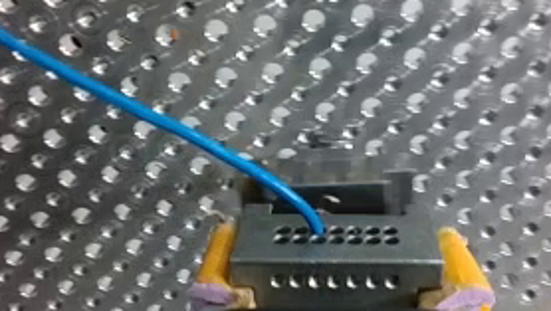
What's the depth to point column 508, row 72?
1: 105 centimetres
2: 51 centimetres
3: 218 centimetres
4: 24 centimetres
4: 24 centimetres

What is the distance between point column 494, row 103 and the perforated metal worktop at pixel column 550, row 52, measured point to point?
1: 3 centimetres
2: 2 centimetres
1: 3 centimetres

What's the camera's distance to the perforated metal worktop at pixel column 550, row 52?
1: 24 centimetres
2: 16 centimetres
1: 24 centimetres

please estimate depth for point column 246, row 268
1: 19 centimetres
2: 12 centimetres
2: 12 centimetres

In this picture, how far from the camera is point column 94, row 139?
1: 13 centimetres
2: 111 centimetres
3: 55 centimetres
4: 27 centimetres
4: 27 centimetres

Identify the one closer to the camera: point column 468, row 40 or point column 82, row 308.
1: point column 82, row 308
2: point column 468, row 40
2: point column 468, row 40

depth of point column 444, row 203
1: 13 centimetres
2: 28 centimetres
2: 28 centimetres

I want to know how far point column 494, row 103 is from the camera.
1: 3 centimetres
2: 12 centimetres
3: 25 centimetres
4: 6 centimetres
3: 25 centimetres

